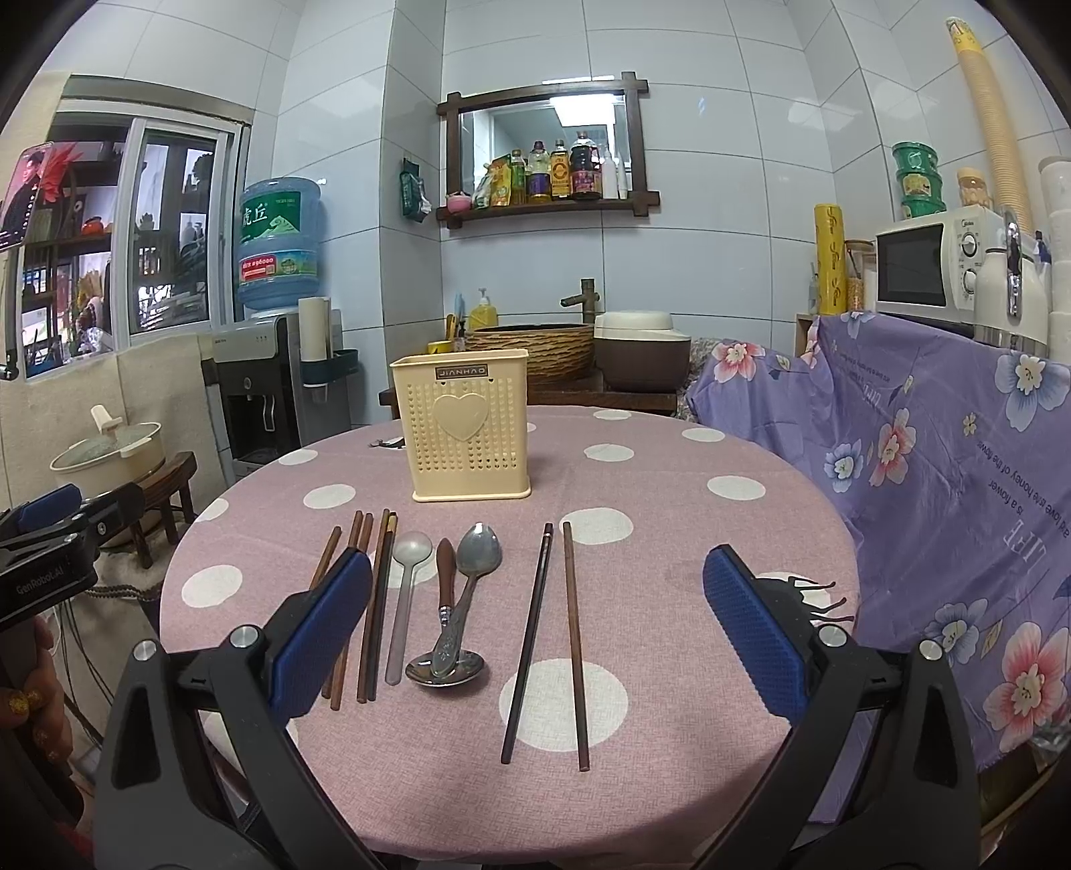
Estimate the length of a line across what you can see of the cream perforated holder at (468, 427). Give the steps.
Physical span ≈ 13.2 cm
Opposite edges: (403, 428), (526, 423)
Apparent span = √((526 - 403)² + (428 - 423)²) = 123 px
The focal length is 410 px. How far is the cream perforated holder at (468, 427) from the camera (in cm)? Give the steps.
Distance from the camera = focal length × physical span / apparent span = 410 × 13.2 / 123 = 44.0 cm
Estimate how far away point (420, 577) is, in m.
0.32
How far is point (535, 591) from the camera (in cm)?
29.3
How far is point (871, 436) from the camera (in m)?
0.70
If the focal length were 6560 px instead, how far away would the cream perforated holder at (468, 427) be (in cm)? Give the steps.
Distance from the camera = focal length × physical span / apparent span = 6560 × 13.2 / 123 = 704.0 cm
